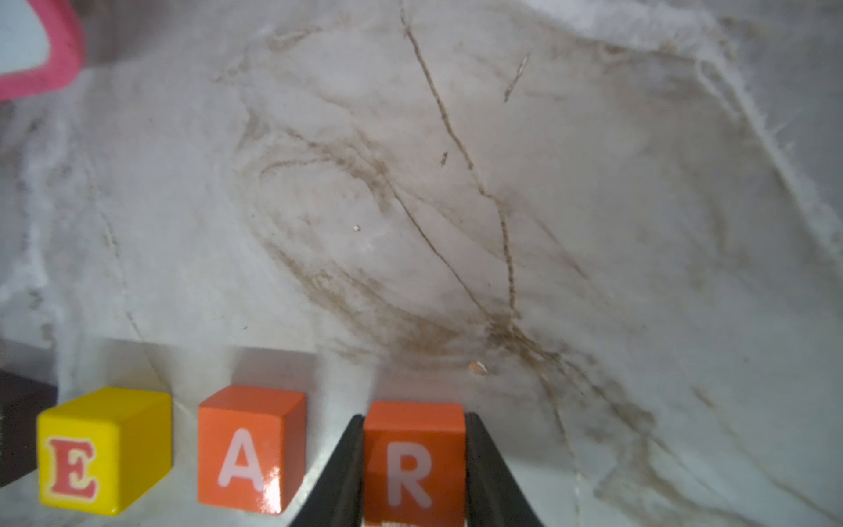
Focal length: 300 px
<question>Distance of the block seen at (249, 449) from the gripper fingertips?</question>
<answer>5.2 centimetres</answer>
